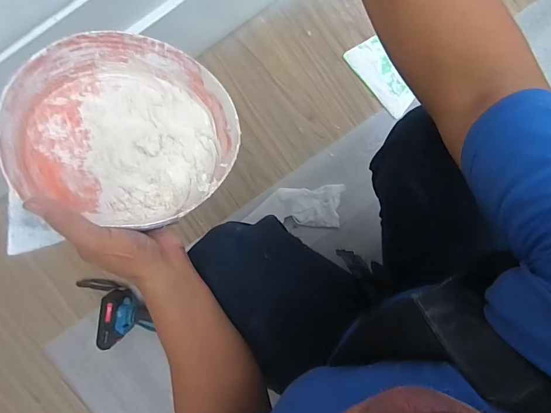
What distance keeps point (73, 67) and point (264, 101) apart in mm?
391

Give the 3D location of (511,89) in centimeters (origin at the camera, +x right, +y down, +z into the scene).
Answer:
(18.2, -9.1, 26.2)

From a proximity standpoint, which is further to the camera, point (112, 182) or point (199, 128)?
point (199, 128)

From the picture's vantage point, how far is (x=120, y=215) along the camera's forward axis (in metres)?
0.40

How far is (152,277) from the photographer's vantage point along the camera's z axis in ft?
1.19

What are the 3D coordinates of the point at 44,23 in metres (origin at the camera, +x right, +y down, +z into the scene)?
(-0.295, -0.237, 0.499)

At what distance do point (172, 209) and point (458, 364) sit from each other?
321 mm

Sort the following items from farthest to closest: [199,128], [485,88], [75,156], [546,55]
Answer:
[546,55] > [199,128] > [75,156] > [485,88]

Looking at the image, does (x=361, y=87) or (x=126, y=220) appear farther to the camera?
(x=361, y=87)

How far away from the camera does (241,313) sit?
42.2 centimetres

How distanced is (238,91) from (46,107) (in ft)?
1.27

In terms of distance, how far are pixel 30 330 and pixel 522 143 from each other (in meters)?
0.94

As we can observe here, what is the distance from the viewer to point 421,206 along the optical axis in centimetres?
42.3

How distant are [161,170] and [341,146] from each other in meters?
0.42

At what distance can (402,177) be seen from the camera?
1.423ft

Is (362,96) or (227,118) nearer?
(227,118)

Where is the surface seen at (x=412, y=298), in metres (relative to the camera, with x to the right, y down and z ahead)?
(0.105, 0.070, 0.265)

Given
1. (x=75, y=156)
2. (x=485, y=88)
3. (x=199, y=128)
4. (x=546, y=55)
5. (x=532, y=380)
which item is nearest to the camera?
(x=532, y=380)

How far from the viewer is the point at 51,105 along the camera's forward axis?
0.40m

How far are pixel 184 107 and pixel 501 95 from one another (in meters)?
0.34

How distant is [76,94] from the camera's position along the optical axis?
41.6cm

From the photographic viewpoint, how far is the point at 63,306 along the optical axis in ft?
2.63

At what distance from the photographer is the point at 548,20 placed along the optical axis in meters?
0.66
